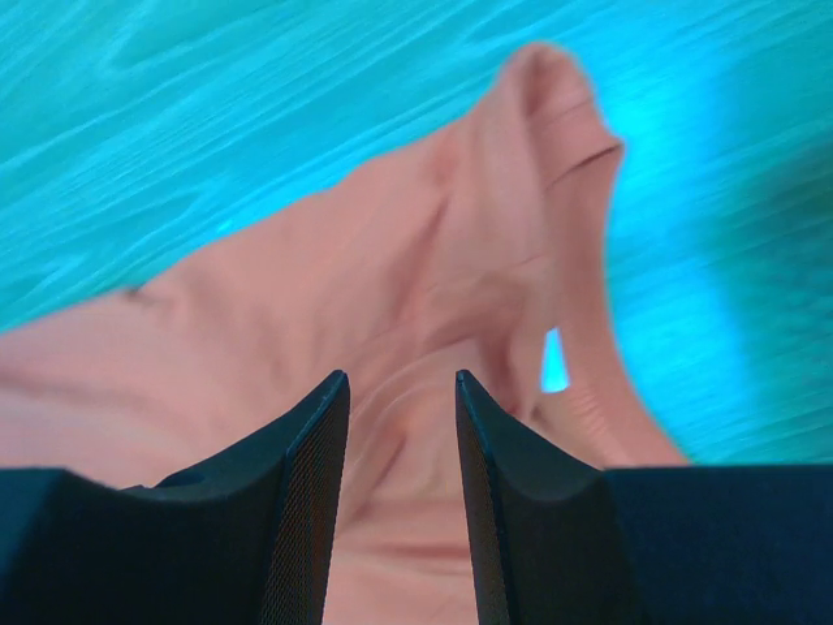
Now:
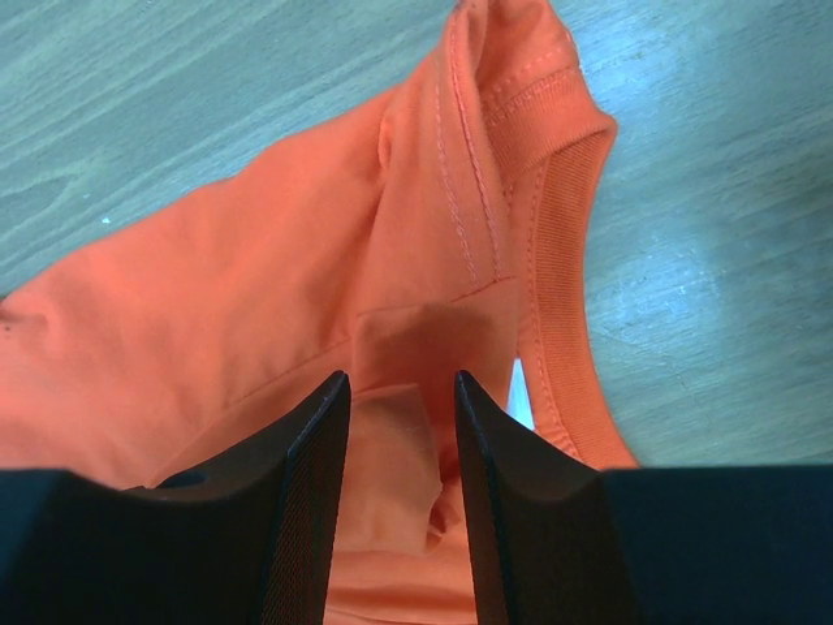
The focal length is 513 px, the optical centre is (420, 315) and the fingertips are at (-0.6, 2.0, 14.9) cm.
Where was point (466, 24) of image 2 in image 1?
[512, 74]
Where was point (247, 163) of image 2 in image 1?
[342, 179]
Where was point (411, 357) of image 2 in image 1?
[469, 324]
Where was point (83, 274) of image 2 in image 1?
[204, 267]
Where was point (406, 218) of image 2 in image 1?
[469, 210]
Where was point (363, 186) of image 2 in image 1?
[433, 193]
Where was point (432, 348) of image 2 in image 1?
[486, 315]
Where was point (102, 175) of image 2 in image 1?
[224, 191]
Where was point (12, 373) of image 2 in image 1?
[144, 344]
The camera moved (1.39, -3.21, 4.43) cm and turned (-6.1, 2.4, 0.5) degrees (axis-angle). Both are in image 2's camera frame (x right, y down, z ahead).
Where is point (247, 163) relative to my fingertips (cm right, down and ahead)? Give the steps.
In image 1: (342, 179)
Lens distortion: small
Corrected for the turn = (342, 179) rotated by (6.1, -2.4, -0.5) degrees = (315, 118)
Parallax in x = 315 - 247 = 68 px
Pixels from centre = 315 - 420 = -105 px
Depth = (focal length · move right - pixels from centre · move ahead) / parallax = (513 · 1.39 - (-105) · 4.43) / 68 = (713.07 - (-465.15)) / 68 = 1178.22 / 68 = 17.3 cm
Right of the camera = (x - centre x) · depth / focal length = (247 - 420) · 17.3 / 513 = -5.8 cm
Down from the camera = (y - centre y) · depth / focal length = (163 - 315) · 17.3 / 513 = -5.1 cm
Offset = (right, down, depth) - fingertips = (-5.8, -5.1, 17.3) - (-0.6, 2.0, 14.9) = (-5.2, -7.1, 2.4) cm
Between the fingers? no
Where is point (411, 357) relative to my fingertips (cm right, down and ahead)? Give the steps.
In image 1: (469, 324)
Lens distortion: small
Corrected for the turn = (469, 324) rotated by (6.1, -2.4, -0.5) degrees = (447, 269)
Parallax in y = 269 - 357 = -88 px
Pixels from centre = 269 - 315 = -46 px
Depth = (focal length · move down - pixels from centre · move ahead) / parallax = (513 · (-3.21) - (-46) · 4.43) / (-88) = (-1646.73 - (-203.78)) / (-88) = -1442.95 / (-88) = 16.4 cm
Right of the camera = (x - centre x) · depth / focal length = (411 - 420) · 16.4 / 513 = -0.3 cm
Down from the camera = (y - centre y) · depth / focal length = (357 - 315) · 16.4 / 513 = 1.3 cm
Offset = (right, down, depth) - fingertips = (-0.3, 1.3, 16.4) - (-0.6, 2.0, 14.9) = (0.3, -0.7, 1.5) cm
Between the fingers? maybe
